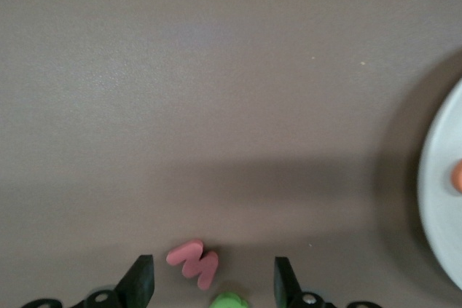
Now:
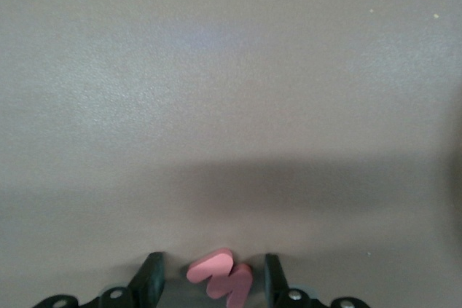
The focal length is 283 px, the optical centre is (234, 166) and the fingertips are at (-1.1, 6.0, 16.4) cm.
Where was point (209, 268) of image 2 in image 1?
[184, 254]
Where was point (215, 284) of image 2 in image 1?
[188, 266]
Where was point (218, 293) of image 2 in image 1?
[191, 273]
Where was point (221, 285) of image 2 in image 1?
[194, 267]
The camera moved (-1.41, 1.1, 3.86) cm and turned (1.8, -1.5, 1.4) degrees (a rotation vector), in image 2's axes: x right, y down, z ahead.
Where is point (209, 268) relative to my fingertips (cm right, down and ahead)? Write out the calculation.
Same point in image 1: (184, 254)
Lens distortion: small
Corrected for the turn = (184, 254) rotated by (-1.8, 1.5, -1.4) degrees = (193, 265)
Parallax in x = 193 - 209 = -16 px
Pixels from centre = 193 - 234 = -41 px
Depth = (focal length * move right - pixels from centre * move ahead) / parallax = (283 * (-1.41) - (-41) * 3.86) / (-16) = (-399.03 - (-158.26)) / (-16) = -240.77 / (-16) = 15.0 cm
Right of the camera = (x - centre x) * depth / focal length = (209 - 234) * 15.0 / 283 = -1.3 cm
Down from the camera = (y - centre y) * depth / focal length = (268 - 166) * 15.0 / 283 = 5.4 cm
From the fingertips = (right, down, depth) - fingertips = (-1.3, 5.4, 15.0) - (-1.1, 6.0, 16.4) = (-0.2, -0.6, -1.4) cm
Is that point where the fingertips would close? yes
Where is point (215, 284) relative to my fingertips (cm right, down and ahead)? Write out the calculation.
Same point in image 1: (188, 266)
Lens distortion: small
Corrected for the turn = (188, 266) rotated by (-1.8, 1.5, -1.4) degrees = (198, 277)
Parallax in x = 198 - 215 = -17 px
Pixels from centre = 198 - 234 = -36 px
Depth = (focal length * move right - pixels from centre * move ahead) / parallax = (283 * (-1.41) - (-36) * 3.86) / (-17) = (-399.03 - (-138.96)) / (-17) = -260.07 / (-17) = 15.3 cm
Right of the camera = (x - centre x) * depth / focal length = (215 - 234) * 15.3 / 283 = -1.0 cm
Down from the camera = (y - centre y) * depth / focal length = (284 - 166) * 15.3 / 283 = 6.4 cm
From the fingertips = (right, down, depth) - fingertips = (-1.0, 6.4, 15.3) - (-1.1, 6.0, 16.4) = (0.1, 0.4, -1.1) cm
Is that point where the fingertips would close? yes
